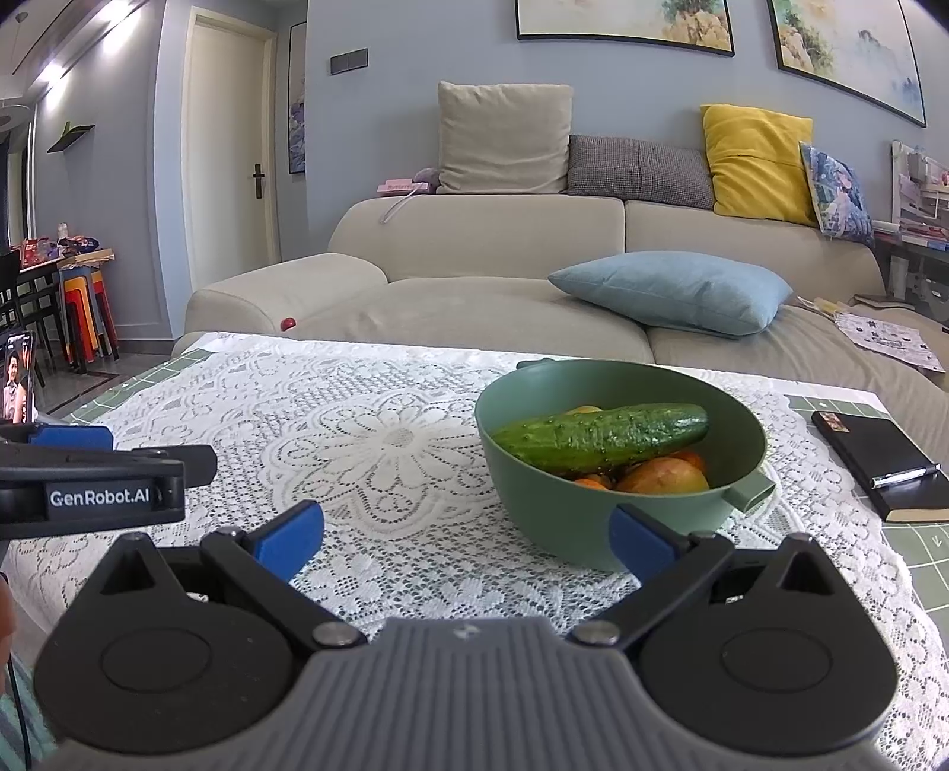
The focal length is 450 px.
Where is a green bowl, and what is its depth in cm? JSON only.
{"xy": [561, 515], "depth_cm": 22.0}
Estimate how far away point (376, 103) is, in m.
1.410
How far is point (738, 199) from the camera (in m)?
1.096
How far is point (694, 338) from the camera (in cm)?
71.5
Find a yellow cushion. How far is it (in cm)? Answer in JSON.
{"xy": [752, 146], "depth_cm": 103.7}
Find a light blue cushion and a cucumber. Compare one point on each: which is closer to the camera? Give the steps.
Light blue cushion: at (677, 290), depth ~ 72.0 cm
Cucumber: at (581, 443), depth ~ 26.1 cm
Depths: 26.1 < 72.0
Answer: cucumber
